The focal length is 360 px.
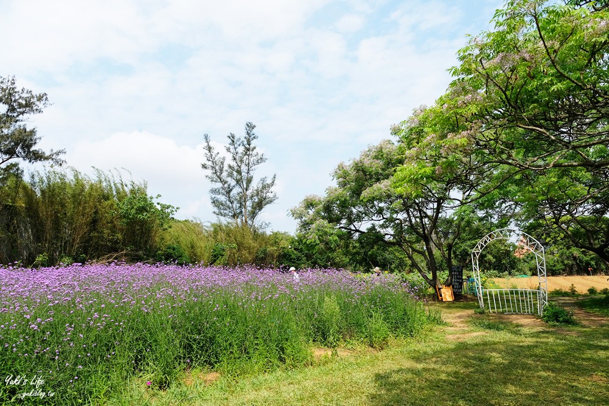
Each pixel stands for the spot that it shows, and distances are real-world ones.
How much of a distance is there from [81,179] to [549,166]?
12108 millimetres

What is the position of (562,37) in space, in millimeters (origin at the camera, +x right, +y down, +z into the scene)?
(3545, -2277, 4984)

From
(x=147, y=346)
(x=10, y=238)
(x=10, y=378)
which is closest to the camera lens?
(x=10, y=378)

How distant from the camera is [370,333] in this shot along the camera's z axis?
5.71 metres

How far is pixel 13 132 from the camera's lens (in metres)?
16.5

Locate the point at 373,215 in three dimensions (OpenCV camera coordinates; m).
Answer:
(2.50, 0.44, 13.10)

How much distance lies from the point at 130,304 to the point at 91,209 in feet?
25.8

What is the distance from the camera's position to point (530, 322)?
7852 millimetres

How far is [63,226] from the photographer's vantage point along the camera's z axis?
10.7 metres

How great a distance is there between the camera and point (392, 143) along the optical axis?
1230 cm

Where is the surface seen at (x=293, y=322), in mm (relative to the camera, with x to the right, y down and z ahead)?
(-153, 1619, 4918)

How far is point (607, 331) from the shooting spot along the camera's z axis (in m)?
6.68

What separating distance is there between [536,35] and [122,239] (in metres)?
12.0

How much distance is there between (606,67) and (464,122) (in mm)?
2425

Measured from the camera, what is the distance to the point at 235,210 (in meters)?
27.8

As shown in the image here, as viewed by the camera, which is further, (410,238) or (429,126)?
(410,238)

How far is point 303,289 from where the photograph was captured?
20.8 ft

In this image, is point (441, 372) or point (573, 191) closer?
point (441, 372)

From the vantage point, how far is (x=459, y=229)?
12961 millimetres

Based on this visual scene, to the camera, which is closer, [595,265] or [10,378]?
[10,378]

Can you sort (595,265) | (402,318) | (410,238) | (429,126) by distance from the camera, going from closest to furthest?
(402,318) < (429,126) < (410,238) < (595,265)

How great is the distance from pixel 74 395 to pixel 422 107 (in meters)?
10.6

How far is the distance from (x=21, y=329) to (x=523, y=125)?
707 cm
